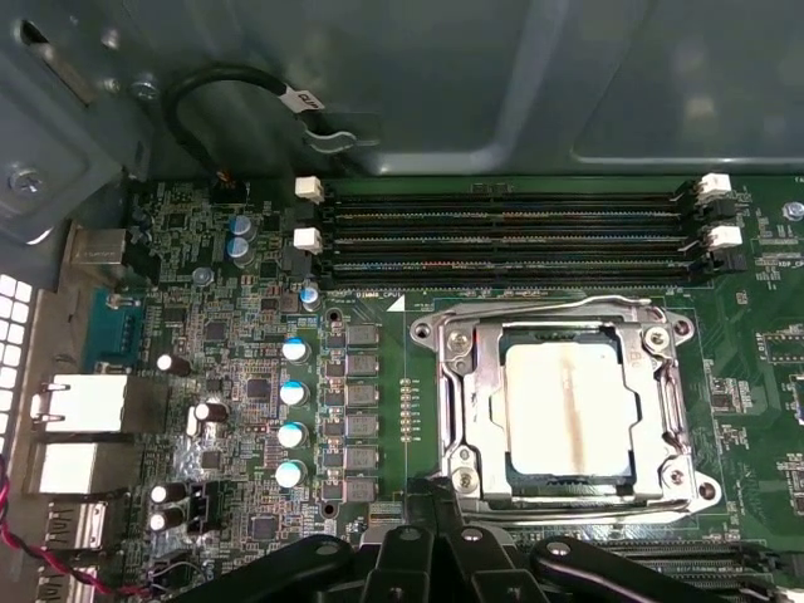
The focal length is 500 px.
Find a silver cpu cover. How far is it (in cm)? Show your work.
Position in the image: (562, 421)
Opposite edges: (439, 419), (684, 406)
Apparent span = sqrt((684 - 439)**2 + (419 - 406)**2) = 245 px
Actual span ~ 8.3 cm
Depth = focal length * actual span / apparent span = 500 * 8.3 / 245 = 16.9 cm
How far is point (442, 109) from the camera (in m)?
0.165
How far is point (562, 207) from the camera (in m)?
0.190
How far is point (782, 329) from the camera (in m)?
0.180
